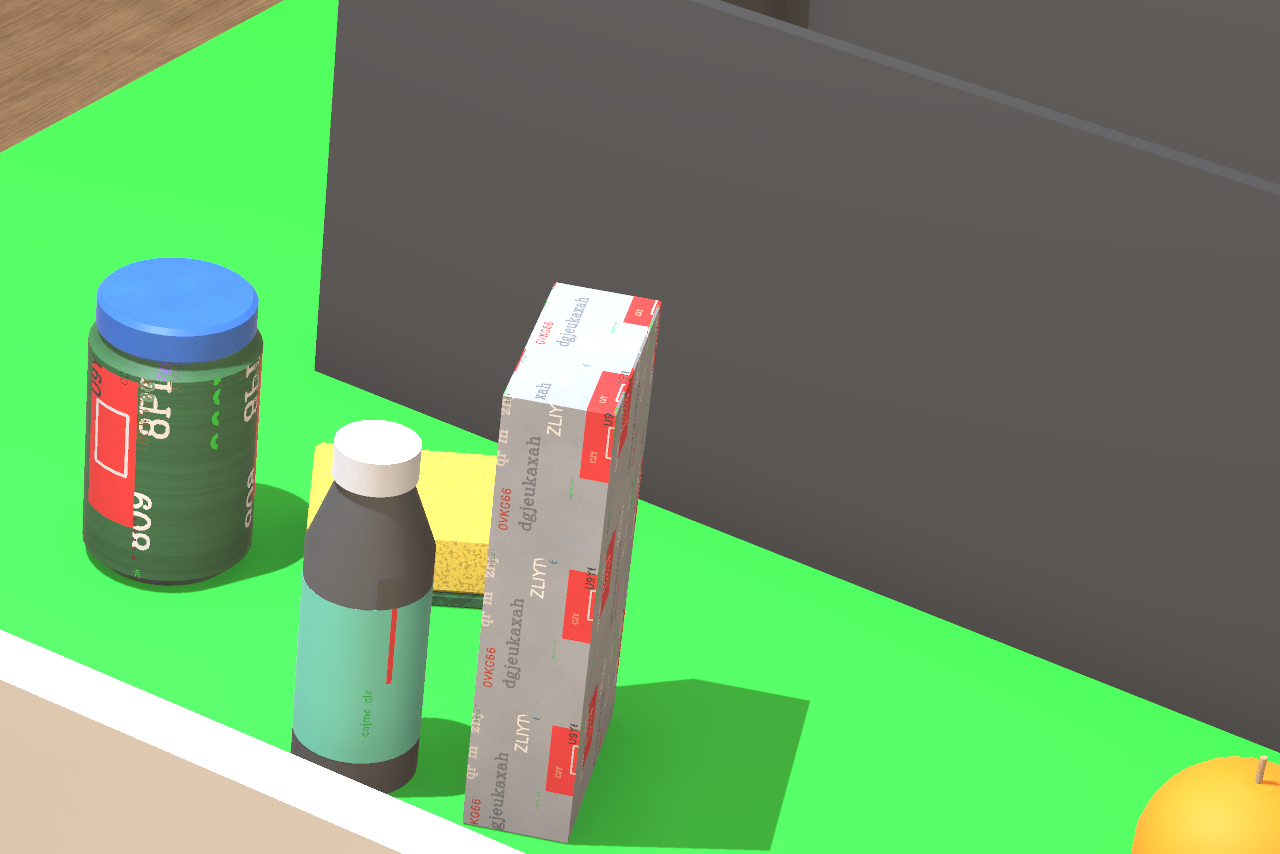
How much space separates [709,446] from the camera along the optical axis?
147.9 cm

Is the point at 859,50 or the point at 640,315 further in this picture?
the point at 859,50

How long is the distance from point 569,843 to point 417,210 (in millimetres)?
321

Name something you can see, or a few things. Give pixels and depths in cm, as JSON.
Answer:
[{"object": "box", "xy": [559, 559], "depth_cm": 124.3}, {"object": "jar", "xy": [172, 421], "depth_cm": 137.4}]

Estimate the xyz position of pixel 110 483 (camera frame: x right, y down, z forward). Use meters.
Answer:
(-0.199, 0.021, 1.395)

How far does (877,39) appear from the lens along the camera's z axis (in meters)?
1.829

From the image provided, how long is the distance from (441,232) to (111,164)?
27.3cm

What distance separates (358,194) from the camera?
1.522 meters

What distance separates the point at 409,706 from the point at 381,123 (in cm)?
29.8

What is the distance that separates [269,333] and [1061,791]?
1.414 feet

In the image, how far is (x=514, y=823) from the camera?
1299 millimetres

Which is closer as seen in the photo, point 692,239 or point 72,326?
point 692,239

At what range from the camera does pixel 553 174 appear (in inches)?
57.71

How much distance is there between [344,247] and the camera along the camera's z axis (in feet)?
5.043

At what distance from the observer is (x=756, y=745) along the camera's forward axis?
1.364m

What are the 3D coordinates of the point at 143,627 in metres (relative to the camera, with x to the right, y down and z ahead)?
(-0.186, 0.075, 1.391)

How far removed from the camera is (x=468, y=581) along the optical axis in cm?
141.8
